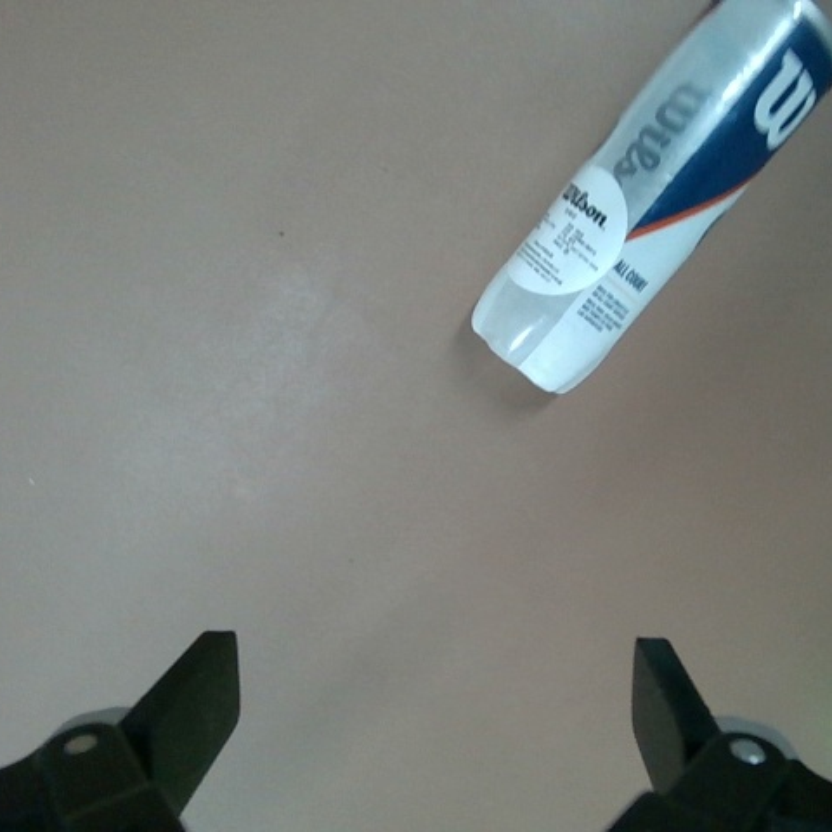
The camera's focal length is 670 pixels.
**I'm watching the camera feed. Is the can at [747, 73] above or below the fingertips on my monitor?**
above

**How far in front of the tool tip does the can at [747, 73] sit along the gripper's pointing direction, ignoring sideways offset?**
approx. 6.3 inches

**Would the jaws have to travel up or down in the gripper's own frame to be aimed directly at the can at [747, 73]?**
up

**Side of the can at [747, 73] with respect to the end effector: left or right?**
right

